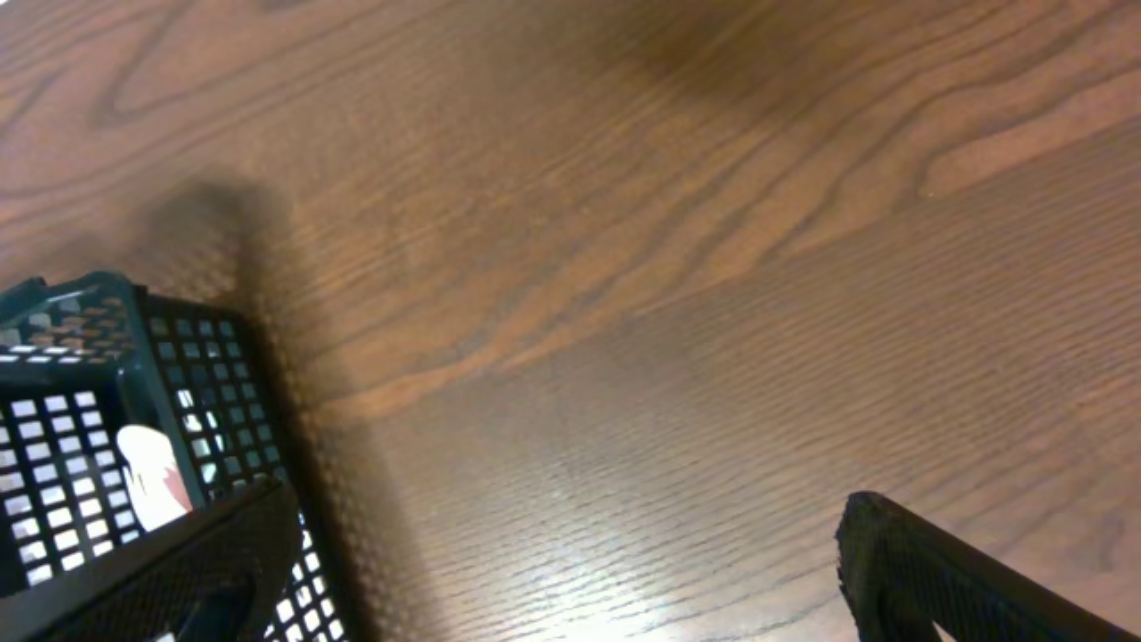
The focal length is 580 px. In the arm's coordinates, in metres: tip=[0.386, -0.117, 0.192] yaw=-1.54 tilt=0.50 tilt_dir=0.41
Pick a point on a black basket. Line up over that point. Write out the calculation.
Black basket: pixel (120, 357)
Spot straight below the gripper: (647, 401)
Offset right in the picture ≈ -0.304 m
Offset up in the picture ≈ 0.019 m
Picture right, in the arm's axes = (cos(yaw), sin(yaw)) = (cos(-1.54), sin(-1.54)) = (0.031, -1.000)
Picture up, in the arm's axes = (-sin(yaw), cos(yaw)) = (1.000, 0.031)
Move = offset right × picture right + offset up × picture up = -0.304 × (0.031, -1.000) + 0.019 × (1.000, 0.031) = (0.010, 0.305) m
New position = tip + move = (0.386, -0.117) + (0.010, 0.305) = (0.396, 0.188) m
Distance to move = √(0.010² + 0.305²) = 0.305 m
Lined up before the move (within 0.02 m)? 0.305 ≥ 0.02, so no
